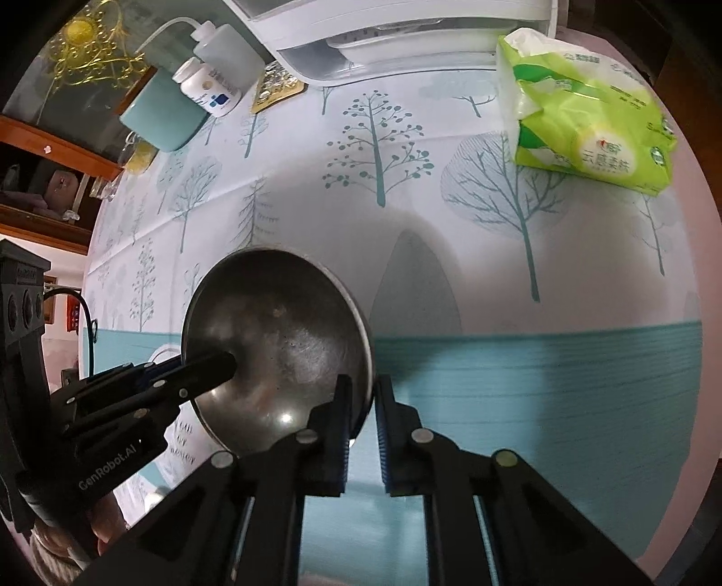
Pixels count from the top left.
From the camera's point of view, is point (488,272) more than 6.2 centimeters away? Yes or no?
yes
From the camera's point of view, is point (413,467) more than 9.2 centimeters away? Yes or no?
no
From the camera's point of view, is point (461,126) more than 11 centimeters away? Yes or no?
yes
